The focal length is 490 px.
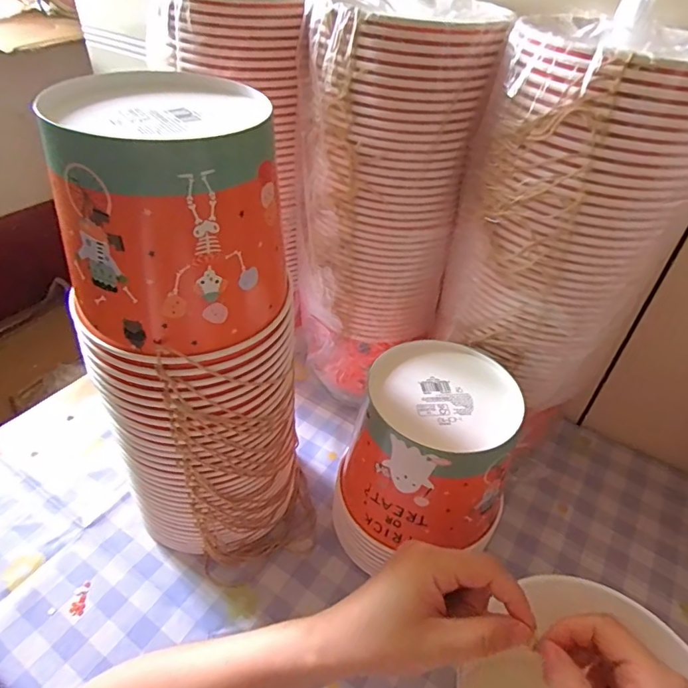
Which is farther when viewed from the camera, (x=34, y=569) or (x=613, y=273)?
(x=34, y=569)

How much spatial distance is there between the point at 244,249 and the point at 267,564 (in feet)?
1.083

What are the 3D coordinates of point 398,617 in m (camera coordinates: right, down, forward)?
(0.030, 0.148, 0.264)

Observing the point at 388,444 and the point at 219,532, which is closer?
the point at 388,444

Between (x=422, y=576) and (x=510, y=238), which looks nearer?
(x=422, y=576)

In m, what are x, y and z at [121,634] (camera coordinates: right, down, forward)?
(-0.195, 0.254, 0.427)

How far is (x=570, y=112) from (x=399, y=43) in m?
0.137

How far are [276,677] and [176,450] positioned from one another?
171 millimetres

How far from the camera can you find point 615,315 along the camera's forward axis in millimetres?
396

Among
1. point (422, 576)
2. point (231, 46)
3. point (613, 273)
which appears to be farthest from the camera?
point (231, 46)

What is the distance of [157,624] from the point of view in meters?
0.436

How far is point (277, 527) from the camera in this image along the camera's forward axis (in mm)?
508

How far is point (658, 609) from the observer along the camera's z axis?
47.7cm

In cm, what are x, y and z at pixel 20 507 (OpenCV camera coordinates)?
(-33.5, 17.0, 50.5)

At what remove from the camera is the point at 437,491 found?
390 mm

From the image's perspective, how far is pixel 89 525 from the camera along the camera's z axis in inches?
19.61

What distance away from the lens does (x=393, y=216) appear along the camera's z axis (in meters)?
0.452

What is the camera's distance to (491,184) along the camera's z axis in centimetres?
38.3

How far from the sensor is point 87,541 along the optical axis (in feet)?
1.591

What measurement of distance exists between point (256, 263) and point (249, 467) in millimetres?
191

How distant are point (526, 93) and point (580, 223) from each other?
100 millimetres

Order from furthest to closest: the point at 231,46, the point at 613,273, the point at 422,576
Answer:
the point at 231,46 > the point at 613,273 > the point at 422,576

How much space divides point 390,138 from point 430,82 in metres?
0.051
